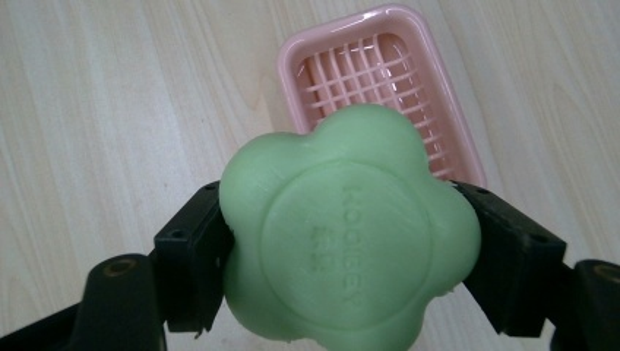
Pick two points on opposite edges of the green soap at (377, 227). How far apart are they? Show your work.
Actual size ≈ 5.5 cm
Edge pixels: (235, 234), (477, 223)
Apparent size = sqrt((477 - 235)^2 + (234 - 223)^2) = 242 px
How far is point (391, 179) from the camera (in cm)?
6.4
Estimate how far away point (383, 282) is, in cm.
6.5
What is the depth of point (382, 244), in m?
0.064
